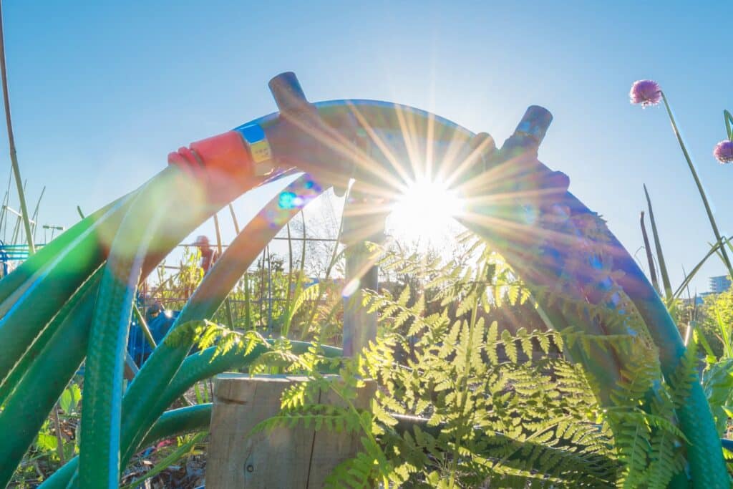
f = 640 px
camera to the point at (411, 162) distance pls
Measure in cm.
46.1cm
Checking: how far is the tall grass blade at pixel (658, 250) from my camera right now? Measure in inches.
39.3in
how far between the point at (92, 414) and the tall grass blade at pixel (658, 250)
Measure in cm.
88.4cm
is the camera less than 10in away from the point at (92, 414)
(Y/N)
N
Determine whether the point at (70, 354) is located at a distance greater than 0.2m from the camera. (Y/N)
Y
